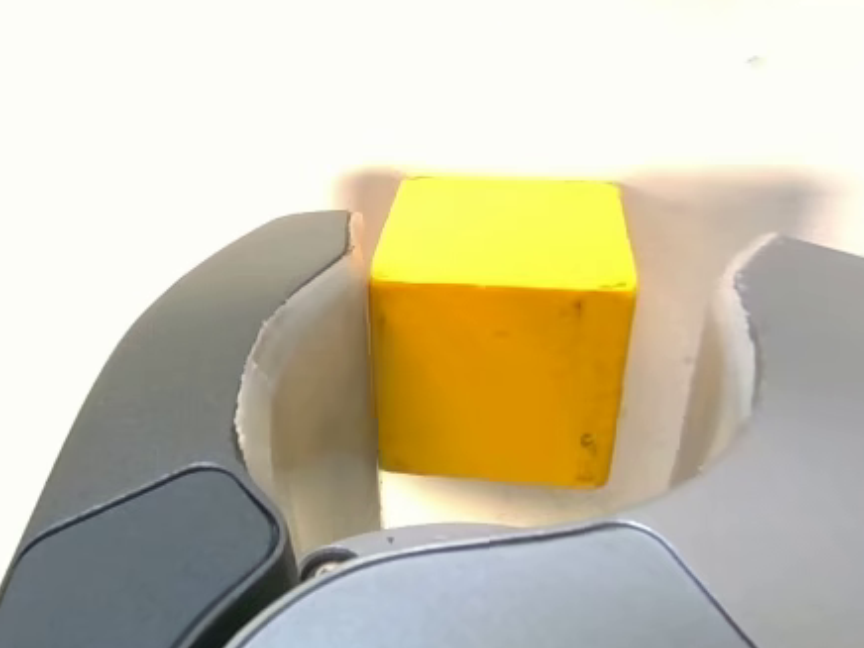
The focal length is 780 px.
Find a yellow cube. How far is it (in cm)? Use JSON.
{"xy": [502, 276], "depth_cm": 11.1}
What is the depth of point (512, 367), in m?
0.115
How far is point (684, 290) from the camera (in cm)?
15.1
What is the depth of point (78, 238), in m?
0.174
